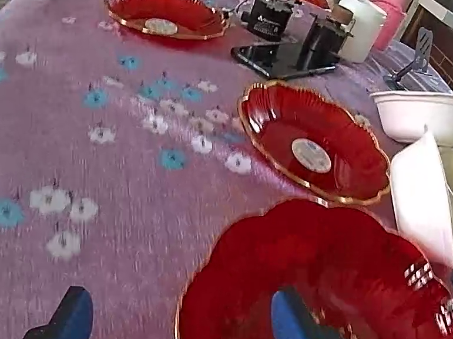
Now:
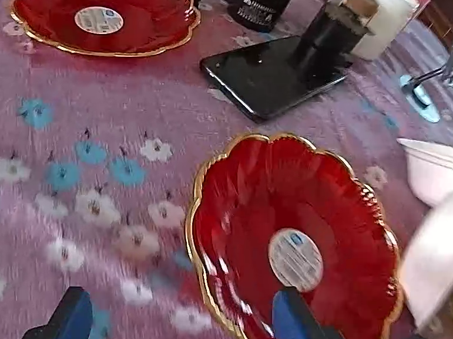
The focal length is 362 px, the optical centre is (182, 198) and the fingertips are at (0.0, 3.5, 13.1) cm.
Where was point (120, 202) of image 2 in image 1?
[187, 107]
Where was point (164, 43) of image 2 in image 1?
[206, 34]
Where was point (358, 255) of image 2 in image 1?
[353, 156]
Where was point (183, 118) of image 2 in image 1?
[222, 74]
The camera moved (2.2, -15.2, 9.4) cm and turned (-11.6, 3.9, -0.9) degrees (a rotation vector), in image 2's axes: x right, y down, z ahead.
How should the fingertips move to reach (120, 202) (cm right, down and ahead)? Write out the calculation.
Match in image 1: (187, 107)
Lens distortion: small
Without the rotation = (187, 107) rotated by (11.6, -3.9, 0.9) degrees = (164, 23)
Disparity in y = 23 - 202 = -179 px
Pixels from centre = 23 - 198 = -175 px
Depth = (focal length * move down - pixels from centre * move ahead) / disparity = (362 * (-15.2) - (-175) * 9.4) / (-179) = (-5502.4 - (-1645)) / (-179) = -3857.4 / (-179) = 21.5 cm
Right of the camera = (x - centre x) * depth / focal length = (120 - 182) * 21.5 / 362 = -3.7 cm
Down from the camera = (y - centre y) * depth / focal length = (202 - 198) * 21.5 / 362 = 0.2 cm
Offset = (right, down, depth) - fingertips = (-3.7, 0.2, 21.5) - (0.0, 3.5, 13.1) = (-3.7, -3.3, 8.4) cm
Between the fingers? no
